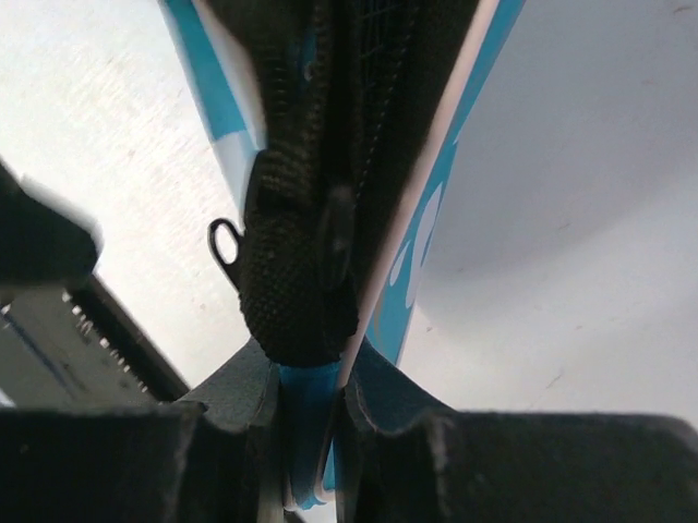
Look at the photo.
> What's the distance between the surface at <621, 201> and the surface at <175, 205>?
Somewhere around 28.5 centimeters.
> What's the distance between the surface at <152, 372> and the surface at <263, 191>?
Somewhere around 35.6 centimeters.
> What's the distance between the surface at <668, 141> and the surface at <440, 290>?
Somewhere around 15.5 centimeters.
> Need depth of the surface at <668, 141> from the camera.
Close to 27.9 centimeters.
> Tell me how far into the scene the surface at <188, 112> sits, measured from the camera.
Maybe 30.1 centimeters.
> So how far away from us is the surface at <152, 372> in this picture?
The depth is 37.2 centimeters.
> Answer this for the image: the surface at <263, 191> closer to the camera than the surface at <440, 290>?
Yes.
